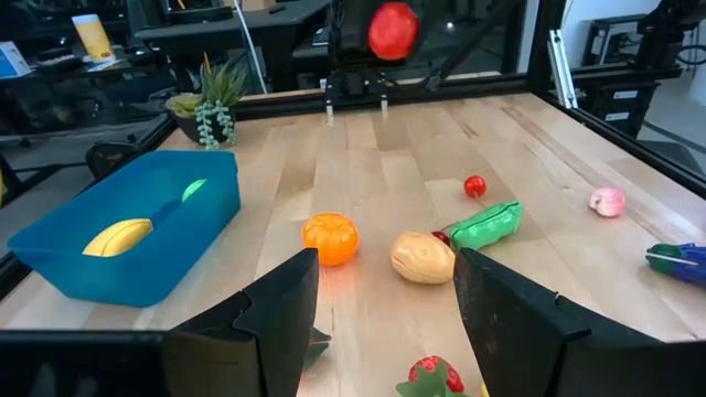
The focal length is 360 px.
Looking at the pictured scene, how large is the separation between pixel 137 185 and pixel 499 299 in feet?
1.461

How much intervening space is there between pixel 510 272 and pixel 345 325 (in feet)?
0.696

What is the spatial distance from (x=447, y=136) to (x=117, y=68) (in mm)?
1876

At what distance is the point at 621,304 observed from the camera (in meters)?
0.271

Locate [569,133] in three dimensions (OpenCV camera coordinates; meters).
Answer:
(0.319, -0.102, 0.531)

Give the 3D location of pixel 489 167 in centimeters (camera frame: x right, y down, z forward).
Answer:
(17.4, -4.6, 46.8)

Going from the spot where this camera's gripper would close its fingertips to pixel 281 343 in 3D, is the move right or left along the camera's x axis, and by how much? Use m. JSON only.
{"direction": "left", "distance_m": 0.025}

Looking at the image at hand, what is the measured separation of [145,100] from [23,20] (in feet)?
3.531

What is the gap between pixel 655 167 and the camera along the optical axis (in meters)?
0.439

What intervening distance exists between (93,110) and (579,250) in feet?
13.215

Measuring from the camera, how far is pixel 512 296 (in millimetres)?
73

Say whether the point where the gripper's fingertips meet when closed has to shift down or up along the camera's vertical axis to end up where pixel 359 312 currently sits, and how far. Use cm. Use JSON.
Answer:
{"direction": "down", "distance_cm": 6.9}

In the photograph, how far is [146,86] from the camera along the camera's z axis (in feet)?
9.228

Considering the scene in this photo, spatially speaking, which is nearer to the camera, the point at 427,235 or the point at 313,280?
the point at 313,280

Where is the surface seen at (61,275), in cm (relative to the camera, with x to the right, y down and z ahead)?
(-24.5, 6.0, 29.3)

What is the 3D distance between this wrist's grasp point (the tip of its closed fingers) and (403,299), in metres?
0.197

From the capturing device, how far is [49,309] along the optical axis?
0.319 meters

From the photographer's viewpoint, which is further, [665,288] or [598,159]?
[598,159]

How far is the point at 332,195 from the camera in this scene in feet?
1.453

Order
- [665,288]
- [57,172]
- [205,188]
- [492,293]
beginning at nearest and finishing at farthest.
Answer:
[492,293]
[665,288]
[205,188]
[57,172]

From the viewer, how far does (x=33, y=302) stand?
0.327 meters

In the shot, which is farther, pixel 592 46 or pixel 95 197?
pixel 592 46

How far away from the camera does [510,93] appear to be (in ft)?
2.321

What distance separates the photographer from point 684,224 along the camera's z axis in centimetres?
34.1

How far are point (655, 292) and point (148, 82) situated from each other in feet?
10.858

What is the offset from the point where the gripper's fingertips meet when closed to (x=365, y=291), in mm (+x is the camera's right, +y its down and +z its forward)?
(-2, 57, 196)

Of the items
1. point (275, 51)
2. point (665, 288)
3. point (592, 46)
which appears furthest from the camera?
point (592, 46)
